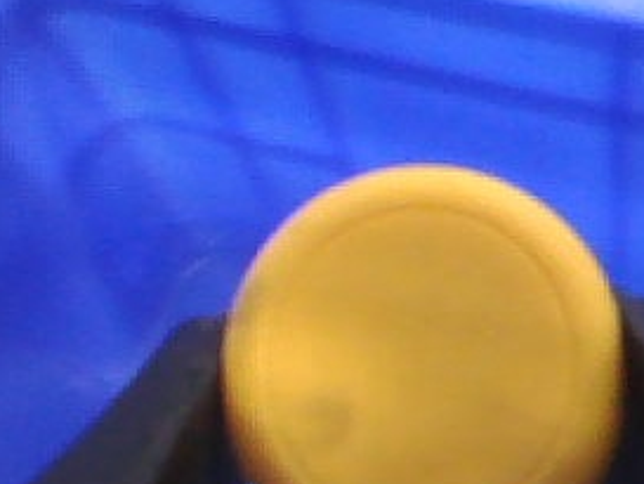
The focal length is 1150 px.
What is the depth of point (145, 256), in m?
0.312
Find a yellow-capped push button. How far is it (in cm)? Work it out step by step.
Pixel: (423, 341)
Edge pixels: (225, 375), (619, 375)
Span in pixels = 619 - 225 = 394 px
True span ≈ 3.3 cm
Distance from the camera = focal length · true span / span in pixels = 1150 · 3.3 / 394 = 9.6 cm
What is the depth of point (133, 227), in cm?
30.1
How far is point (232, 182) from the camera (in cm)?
29.0
